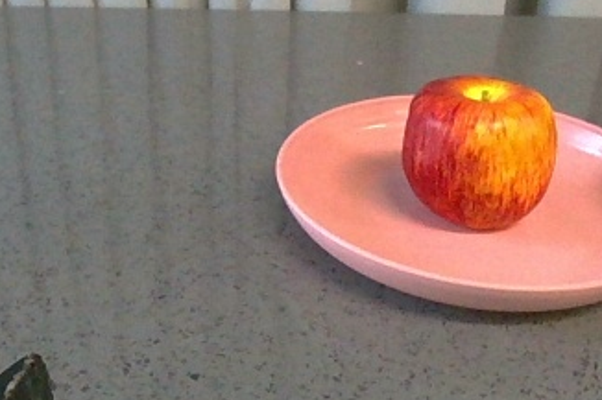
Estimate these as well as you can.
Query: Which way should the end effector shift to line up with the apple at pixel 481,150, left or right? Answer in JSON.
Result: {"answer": "right"}
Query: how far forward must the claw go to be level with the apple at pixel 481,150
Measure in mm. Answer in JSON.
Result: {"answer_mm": 210}
